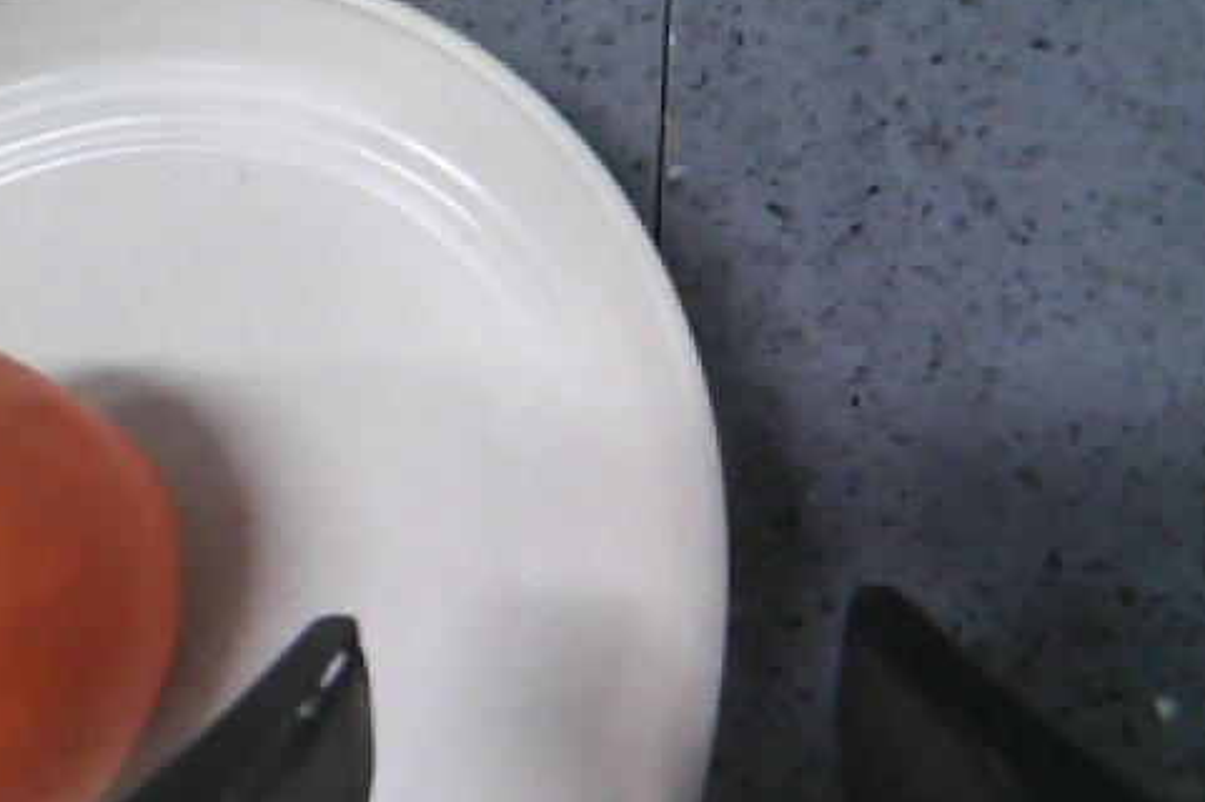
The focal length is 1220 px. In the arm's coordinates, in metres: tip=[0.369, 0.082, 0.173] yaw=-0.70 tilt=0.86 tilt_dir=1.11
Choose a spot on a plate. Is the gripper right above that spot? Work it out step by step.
Plate: at (241, 199)
Spot straight below the gripper: (650, 718)
Gap right in the picture ≈ -0.066 m
Gap up in the picture ≈ 0.088 m
Picture right, in the arm's axes = (cos(yaw), sin(yaw)) = (cos(-0.70), sin(-0.70)) = (0.765, -0.644)
Picture up, in the arm's axes = (-sin(yaw), cos(yaw)) = (0.644, 0.765)
Move = gap right * picture right + gap up * picture up = -0.066 * (0.765, -0.644) + 0.088 * (0.644, 0.765) = (0.006, 0.110) m
Target = tip + move = (0.369, 0.082) + (0.006, 0.110) = (0.375, 0.192) m
Length of the move = sqrt(0.006^2 + 0.110^2) = 0.110 m
Lined up (within 0.02 m)? 0.110 >= 0.02, so no
